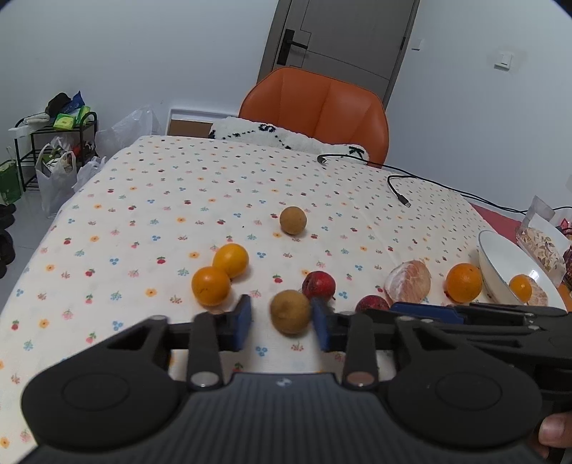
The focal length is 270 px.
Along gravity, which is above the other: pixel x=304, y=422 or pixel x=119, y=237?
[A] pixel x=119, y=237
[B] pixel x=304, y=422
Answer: B
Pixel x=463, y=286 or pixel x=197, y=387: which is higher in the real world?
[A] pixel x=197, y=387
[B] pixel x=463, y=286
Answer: A
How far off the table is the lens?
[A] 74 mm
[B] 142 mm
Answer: B
